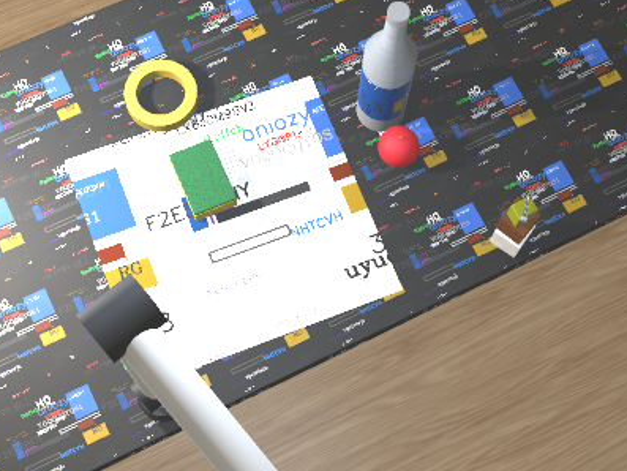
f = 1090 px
- With the bottle at (387,71) as zero, what's the depth of the point at (33,21)? (in feet) Round it. Write numbers in words.
- Four feet.
- Depth of the sponge at (202,179) from the viewer? (in feet) Round it. Write numbers in words.
- Five feet.
- Which of the point at (449,312) or the point at (559,158) is the shorter distance from the camera?
- The point at (559,158).
- The point at (550,274): how much farther than the point at (395,54)? (in feet) Round it. Write numbers in words.
- Four feet.
- How far is the sponge at (202,179) away from the point at (559,158)? (in feet) Round it. Write numbers in words.
- Two feet.
- farther from camera: the point at (204,432) or the point at (10,256)?
- The point at (10,256).
